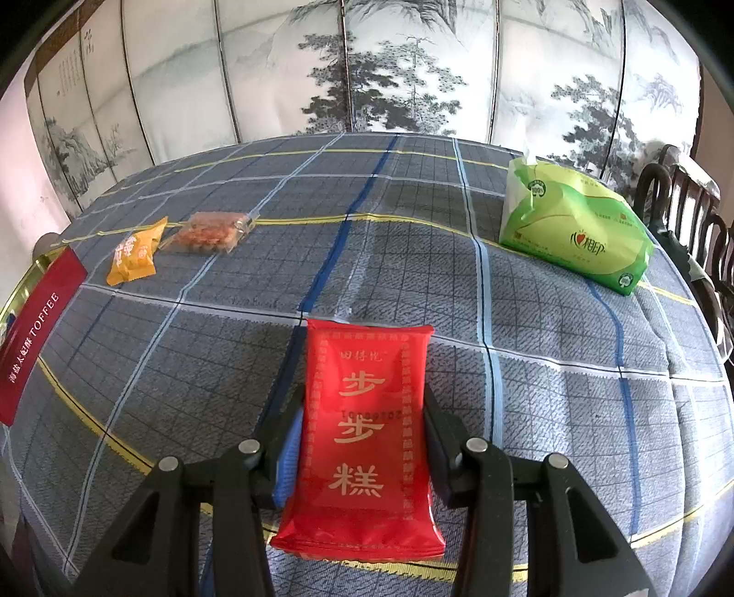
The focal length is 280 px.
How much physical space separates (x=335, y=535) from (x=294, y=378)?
0.262 ft

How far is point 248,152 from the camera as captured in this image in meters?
0.426

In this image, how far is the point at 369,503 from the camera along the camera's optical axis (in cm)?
8.0

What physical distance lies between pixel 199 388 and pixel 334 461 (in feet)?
0.294

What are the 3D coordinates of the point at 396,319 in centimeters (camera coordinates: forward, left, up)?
(15.4, -1.9, -0.1)

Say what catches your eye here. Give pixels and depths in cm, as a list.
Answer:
- red cake packet (365,431): 9.7 cm

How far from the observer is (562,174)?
0.158 meters

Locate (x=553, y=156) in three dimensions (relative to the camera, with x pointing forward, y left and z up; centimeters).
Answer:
(74.1, -71.2, 59.7)

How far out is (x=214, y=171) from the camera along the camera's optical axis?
1.243 feet

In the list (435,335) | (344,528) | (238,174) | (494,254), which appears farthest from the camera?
(238,174)

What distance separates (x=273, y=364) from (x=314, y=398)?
0.149ft

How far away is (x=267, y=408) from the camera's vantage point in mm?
125

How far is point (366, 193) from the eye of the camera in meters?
0.261

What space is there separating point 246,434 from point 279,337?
5.7cm

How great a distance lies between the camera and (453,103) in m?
0.704

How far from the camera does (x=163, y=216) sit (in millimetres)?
286

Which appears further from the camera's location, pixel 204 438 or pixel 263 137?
pixel 263 137

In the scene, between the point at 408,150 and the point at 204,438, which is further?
the point at 408,150
